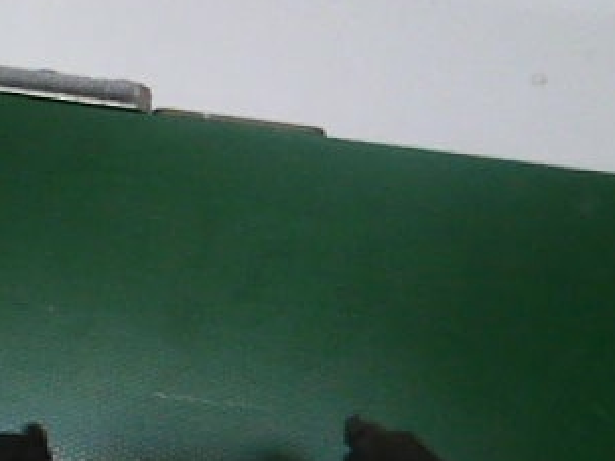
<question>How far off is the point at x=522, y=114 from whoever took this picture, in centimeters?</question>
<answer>27.0 cm</answer>
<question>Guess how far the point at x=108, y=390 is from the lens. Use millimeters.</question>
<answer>168 mm</answer>
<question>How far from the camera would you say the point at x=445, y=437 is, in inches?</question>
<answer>6.8 in</answer>
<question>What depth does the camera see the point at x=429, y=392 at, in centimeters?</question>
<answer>17.5 cm</answer>
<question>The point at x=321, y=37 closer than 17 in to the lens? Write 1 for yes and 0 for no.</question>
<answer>1</answer>
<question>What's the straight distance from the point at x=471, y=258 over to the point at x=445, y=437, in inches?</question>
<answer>1.3 in</answer>
